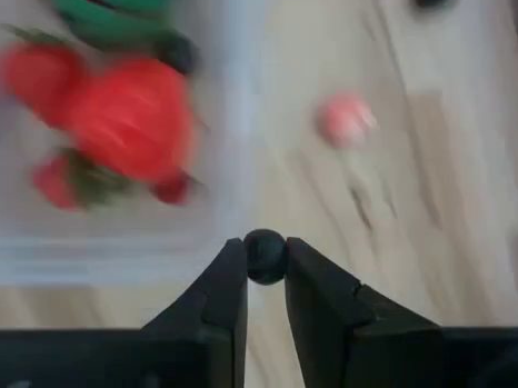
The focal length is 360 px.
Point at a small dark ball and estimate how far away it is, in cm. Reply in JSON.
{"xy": [265, 242], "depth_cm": 9.9}
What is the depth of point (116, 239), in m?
0.211
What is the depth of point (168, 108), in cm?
15.3
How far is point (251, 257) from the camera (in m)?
0.098
